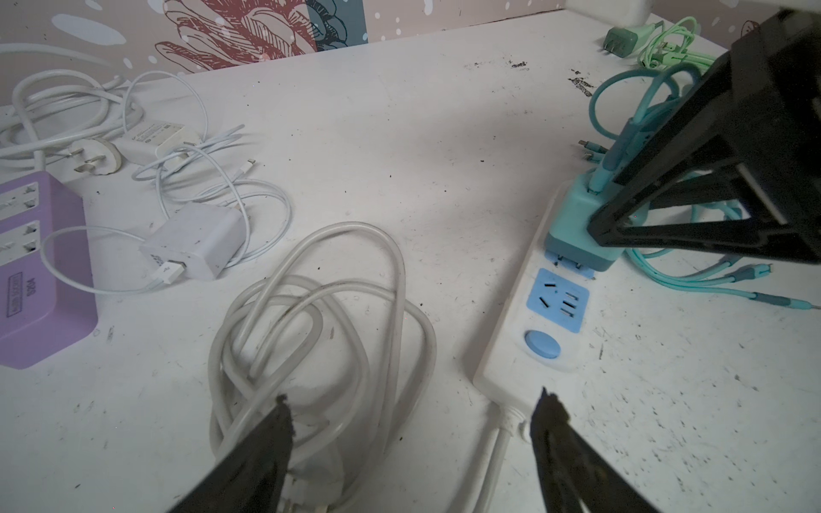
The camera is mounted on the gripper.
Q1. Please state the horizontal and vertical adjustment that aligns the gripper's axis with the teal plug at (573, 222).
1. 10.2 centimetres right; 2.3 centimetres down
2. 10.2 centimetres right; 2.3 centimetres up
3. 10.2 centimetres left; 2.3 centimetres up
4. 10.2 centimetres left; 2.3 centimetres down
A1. 2

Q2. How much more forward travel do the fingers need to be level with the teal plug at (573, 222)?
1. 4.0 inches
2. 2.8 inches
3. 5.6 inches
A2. 1

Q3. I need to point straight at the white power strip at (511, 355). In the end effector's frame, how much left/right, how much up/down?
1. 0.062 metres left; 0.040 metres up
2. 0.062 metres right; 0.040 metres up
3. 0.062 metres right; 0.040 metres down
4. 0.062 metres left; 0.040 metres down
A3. 3

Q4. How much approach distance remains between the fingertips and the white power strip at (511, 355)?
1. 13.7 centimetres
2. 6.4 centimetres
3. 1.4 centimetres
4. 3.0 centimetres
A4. 2

